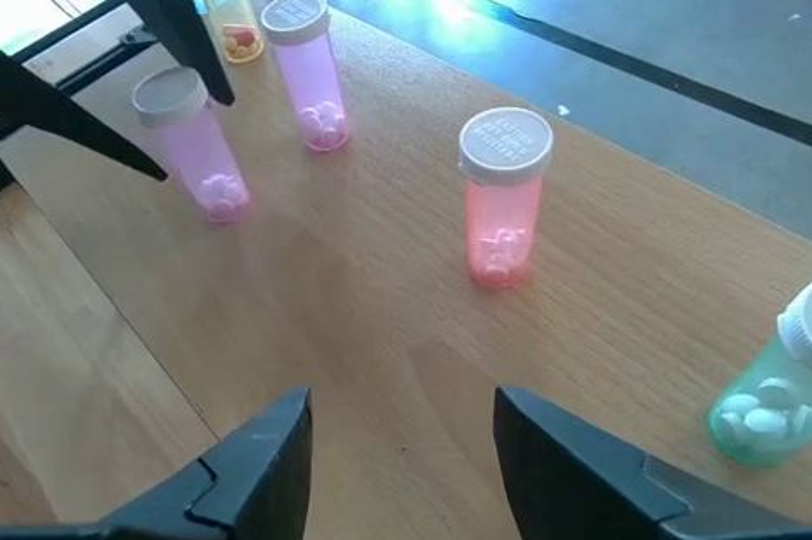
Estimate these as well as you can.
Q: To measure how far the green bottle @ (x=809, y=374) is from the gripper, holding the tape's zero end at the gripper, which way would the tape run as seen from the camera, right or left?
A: right
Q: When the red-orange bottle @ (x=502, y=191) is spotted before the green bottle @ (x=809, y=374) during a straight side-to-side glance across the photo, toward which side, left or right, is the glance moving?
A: right
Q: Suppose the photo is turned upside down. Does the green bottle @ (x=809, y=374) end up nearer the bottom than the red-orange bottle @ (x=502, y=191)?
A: no
